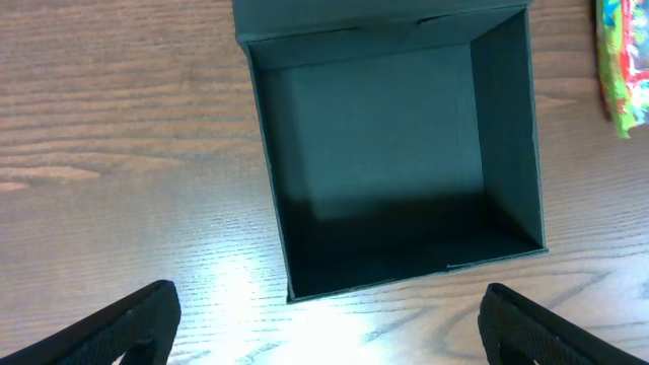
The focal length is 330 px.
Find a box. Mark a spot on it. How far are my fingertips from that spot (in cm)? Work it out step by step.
Where the fingertips would meet: at (323, 299), depth ≈ 9.5 cm
Box: at (392, 79), depth ≈ 29.7 cm
Ahead = object depth - fingertip depth = 29.7 - 9.5 = 20.2 cm
Right of the fingertips ≈ 6.0 cm
Down from the fingertips ≈ -12.7 cm
Distance = √(ahead² + right² + down²) = √(20.2² + 6.0² + (-12.7)²) = 24.6 cm
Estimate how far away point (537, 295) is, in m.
0.338
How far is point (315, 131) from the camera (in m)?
0.297
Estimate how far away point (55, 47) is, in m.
0.272
